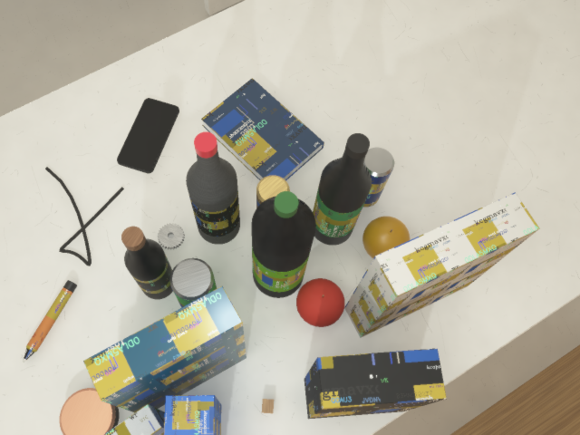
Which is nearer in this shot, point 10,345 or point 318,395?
point 318,395

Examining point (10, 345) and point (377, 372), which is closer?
point (377, 372)

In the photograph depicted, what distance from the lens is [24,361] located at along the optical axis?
3.098ft

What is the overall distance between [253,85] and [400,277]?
1.815 feet

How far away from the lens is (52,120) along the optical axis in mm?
1120

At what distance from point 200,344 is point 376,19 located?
827 mm

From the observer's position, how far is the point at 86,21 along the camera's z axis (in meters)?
2.24

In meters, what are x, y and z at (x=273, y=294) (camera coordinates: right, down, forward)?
(-0.028, 0.127, 0.995)

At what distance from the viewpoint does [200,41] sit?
1202 mm

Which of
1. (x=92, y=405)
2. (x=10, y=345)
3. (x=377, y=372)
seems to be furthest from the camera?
(x=10, y=345)

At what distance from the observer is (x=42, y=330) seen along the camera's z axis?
0.96 m

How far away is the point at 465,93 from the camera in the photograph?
1186 millimetres

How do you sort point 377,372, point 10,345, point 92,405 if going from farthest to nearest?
point 10,345
point 92,405
point 377,372

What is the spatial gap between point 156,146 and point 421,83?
1.737ft

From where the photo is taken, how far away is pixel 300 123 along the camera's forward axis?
1115mm

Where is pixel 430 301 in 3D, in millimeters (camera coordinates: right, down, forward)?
(224, 135, 975)

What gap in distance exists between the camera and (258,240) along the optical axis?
2.631 ft

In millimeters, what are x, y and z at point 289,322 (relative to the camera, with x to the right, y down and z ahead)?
(-1, 175, 1002)

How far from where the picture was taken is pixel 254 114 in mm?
1118

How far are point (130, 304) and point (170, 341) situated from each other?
0.33 meters

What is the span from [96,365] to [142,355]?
54mm

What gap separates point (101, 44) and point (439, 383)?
1906 mm
